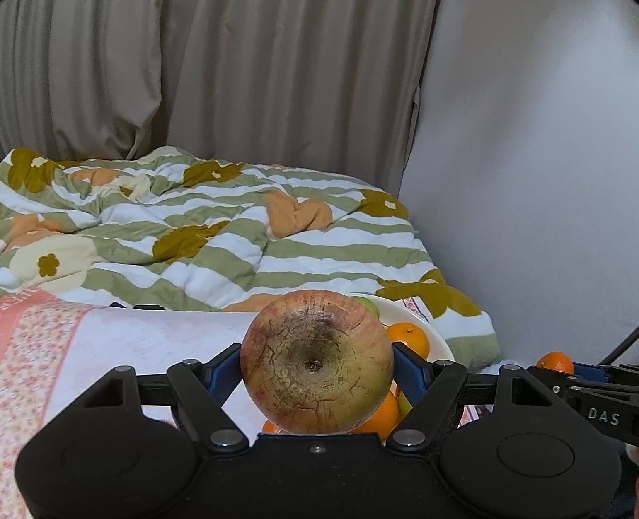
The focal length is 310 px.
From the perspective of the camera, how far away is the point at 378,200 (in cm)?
111.7

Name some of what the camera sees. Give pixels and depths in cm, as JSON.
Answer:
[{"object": "apple", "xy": [316, 361], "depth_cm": 12.0}]

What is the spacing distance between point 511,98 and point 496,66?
0.140 m

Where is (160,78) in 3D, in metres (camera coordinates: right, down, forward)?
(-0.615, -0.719, 0.942)

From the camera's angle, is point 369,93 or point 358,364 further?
point 369,93

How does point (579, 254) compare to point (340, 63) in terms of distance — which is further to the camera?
point (340, 63)

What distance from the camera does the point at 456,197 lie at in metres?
0.984

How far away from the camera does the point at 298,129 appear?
4.254ft

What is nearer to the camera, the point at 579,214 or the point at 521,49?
the point at 579,214

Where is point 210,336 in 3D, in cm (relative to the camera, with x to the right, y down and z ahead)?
(-12.4, 8.7, 32.9)

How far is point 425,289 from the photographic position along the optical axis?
61.4 centimetres

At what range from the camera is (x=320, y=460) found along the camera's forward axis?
0.053m

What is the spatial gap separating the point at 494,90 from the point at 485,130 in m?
0.141

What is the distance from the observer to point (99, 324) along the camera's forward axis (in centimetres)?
30.2

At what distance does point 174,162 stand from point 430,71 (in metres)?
1.099

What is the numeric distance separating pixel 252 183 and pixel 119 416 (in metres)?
1.058

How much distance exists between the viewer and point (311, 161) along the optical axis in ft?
4.626

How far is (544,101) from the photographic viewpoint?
570 mm
